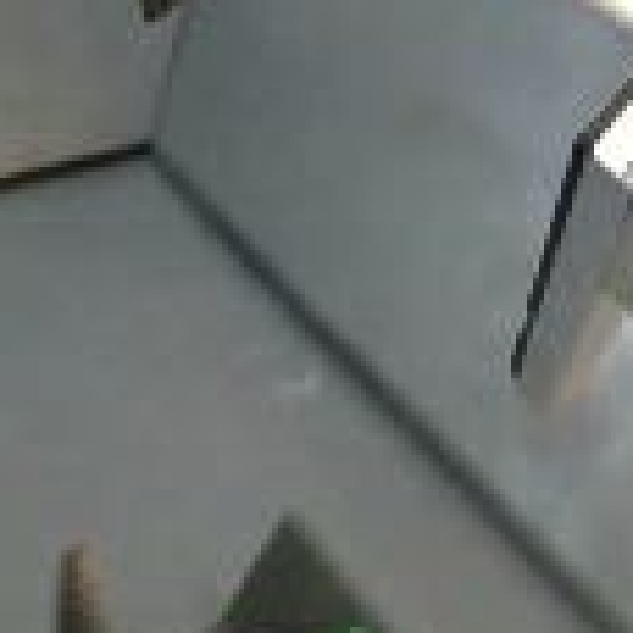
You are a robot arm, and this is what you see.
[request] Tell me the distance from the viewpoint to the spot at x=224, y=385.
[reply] 42.8 cm
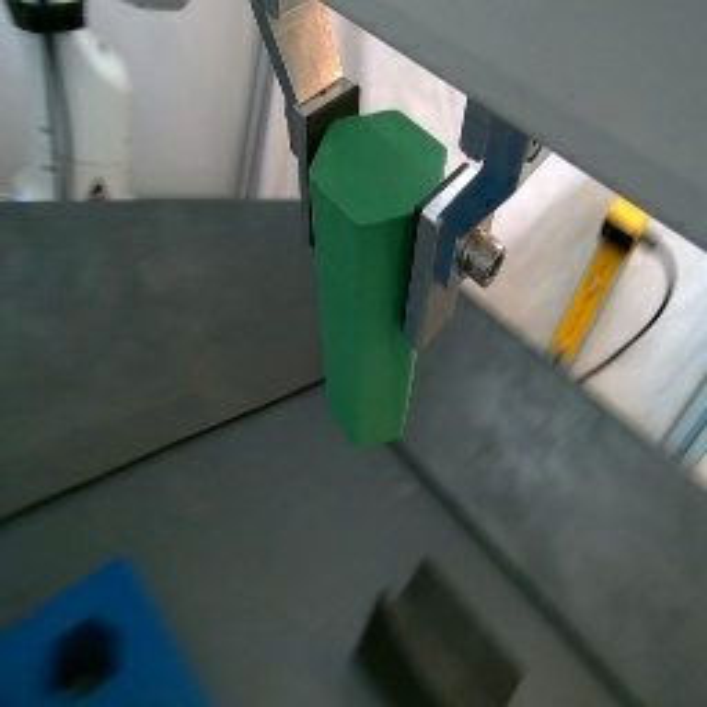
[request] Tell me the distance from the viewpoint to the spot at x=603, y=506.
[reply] 52.0 cm
